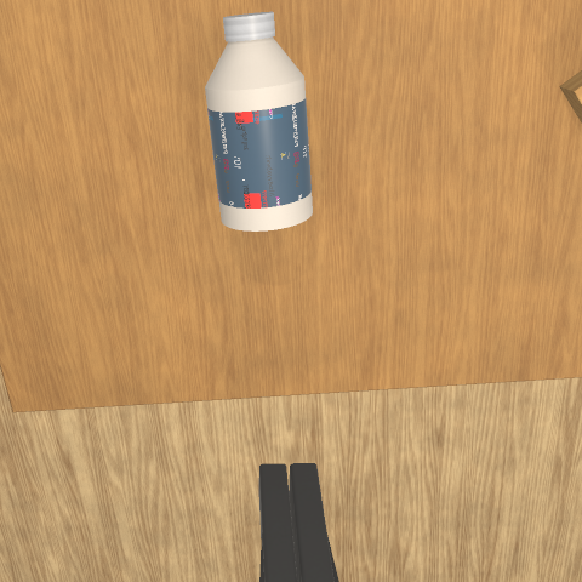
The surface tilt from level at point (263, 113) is 7°.
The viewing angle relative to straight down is 25°.
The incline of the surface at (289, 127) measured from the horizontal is 37°.
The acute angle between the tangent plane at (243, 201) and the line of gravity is 63°.
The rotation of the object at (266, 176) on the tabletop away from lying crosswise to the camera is 86°.
